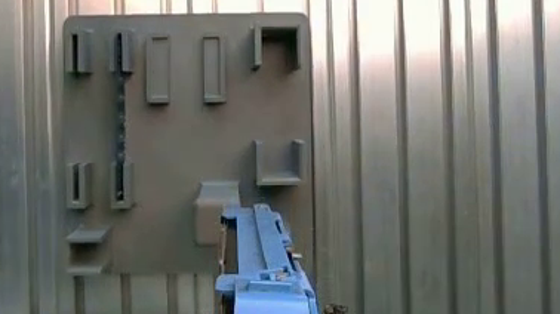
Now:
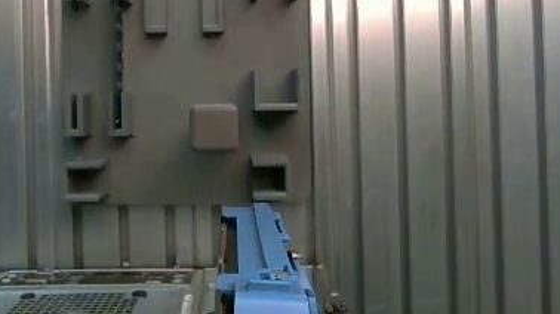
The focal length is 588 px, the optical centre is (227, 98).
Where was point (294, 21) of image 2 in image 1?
[296, 91]
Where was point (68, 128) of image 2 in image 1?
[70, 199]
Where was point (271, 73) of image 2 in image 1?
[273, 143]
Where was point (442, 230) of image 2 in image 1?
[443, 297]
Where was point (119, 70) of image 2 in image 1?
[121, 140]
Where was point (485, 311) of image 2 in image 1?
out of view
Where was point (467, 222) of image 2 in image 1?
[469, 290]
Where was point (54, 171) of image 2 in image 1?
[56, 239]
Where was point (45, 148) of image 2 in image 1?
[47, 215]
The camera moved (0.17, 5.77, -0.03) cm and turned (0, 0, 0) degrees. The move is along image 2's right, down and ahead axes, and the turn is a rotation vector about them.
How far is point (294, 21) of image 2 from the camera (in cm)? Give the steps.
Same point in image 1: (296, 91)
Lens distortion: small
Without the rotation = (296, 91) rotated by (0, 0, 0) degrees = (296, 91)
Parallax in y = 91 - 21 = 70 px
Pixels from centre = 91 - 98 = -7 px
Depth = (focal length · move down - pixels from centre · move ahead) / parallax = (588 · 5.77 - (-7) · (-0.03)) / 70 = (3392.76 - 0.21) / 70 = 3392.55 / 70 = 48.5 cm
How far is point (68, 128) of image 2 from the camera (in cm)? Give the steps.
Same point in image 1: (70, 199)
Lens distortion: small
Without the rotation = (70, 199) rotated by (0, 0, 0) degrees = (70, 199)
Parallax in y = 199 - 128 = 71 px
Pixels from centre = 199 - 98 = 101 px
Depth = (focal length · move down - pixels from centre · move ahead) / parallax = (588 · 5.77 - 101 · (-0.03)) / 71 = (3392.76 - (-3.03)) / 71 = 3395.79 / 71 = 47.8 cm
